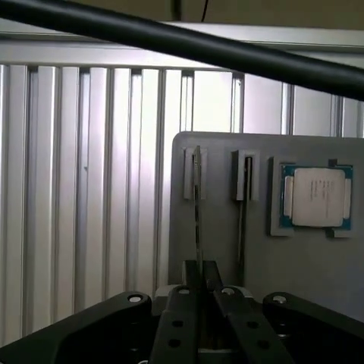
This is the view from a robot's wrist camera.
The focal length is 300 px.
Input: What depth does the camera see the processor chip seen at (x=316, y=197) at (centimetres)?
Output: 21.4 centimetres
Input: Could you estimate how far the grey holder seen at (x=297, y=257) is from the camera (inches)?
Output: 9.0 inches
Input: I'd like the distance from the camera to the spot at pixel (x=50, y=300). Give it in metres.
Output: 0.228 metres
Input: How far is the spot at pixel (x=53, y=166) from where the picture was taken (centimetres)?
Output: 23.0 centimetres
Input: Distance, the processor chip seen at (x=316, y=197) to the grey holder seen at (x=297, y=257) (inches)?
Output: 1.9 inches
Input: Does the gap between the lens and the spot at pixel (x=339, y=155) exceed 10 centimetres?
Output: yes
